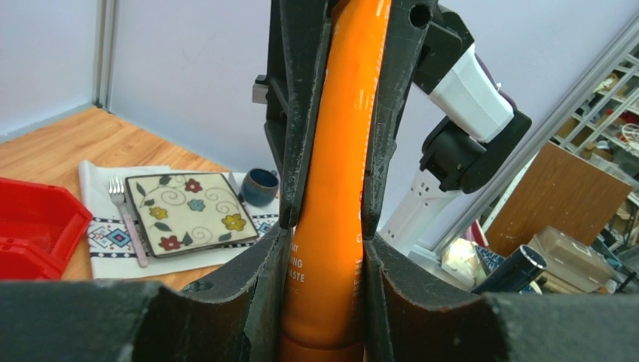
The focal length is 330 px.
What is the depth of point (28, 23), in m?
0.593
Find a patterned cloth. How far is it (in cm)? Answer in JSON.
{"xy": [114, 263], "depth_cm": 51.4}
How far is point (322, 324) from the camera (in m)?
0.092
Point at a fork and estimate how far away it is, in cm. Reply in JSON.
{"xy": [116, 184], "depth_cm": 63.6}
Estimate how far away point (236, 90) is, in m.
0.811
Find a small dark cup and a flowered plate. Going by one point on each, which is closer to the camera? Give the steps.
Small dark cup: pixel (258, 190), depth ≈ 75.0 cm
Flowered plate: pixel (194, 218), depth ≈ 65.2 cm
Depths: 65.2 < 75.0
Answer: flowered plate
